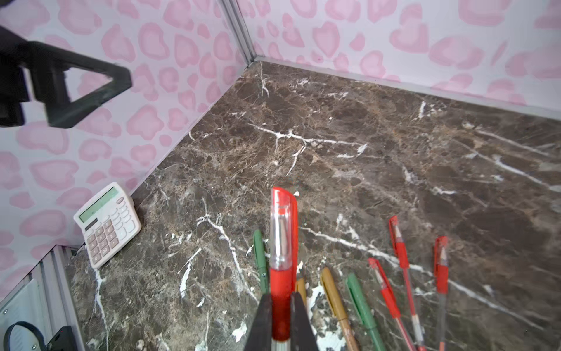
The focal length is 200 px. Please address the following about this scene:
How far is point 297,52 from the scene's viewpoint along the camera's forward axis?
550 millimetres

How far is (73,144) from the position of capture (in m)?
0.44

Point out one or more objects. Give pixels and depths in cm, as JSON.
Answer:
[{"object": "capped red pen", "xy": [281, 237], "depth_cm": 9.4}]

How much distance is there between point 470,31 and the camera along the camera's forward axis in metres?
0.31

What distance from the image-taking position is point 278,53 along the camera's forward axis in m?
0.60

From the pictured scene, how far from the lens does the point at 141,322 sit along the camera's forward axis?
333 mm

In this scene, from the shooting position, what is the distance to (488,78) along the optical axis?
0.33 meters

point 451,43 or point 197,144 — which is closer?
point 451,43

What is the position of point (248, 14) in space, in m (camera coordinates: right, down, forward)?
(-0.084, -0.430, 0.560)

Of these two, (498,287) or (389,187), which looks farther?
(389,187)

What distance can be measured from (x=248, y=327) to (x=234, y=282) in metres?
0.06

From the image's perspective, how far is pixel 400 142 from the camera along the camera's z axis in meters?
0.34

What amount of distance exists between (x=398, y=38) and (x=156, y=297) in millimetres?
629

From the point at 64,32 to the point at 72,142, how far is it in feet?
0.67

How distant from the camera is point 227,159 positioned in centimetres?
45.1

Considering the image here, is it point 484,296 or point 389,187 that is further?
point 389,187

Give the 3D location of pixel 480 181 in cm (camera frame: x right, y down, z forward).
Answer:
(29.0, 0.8, 28.1)
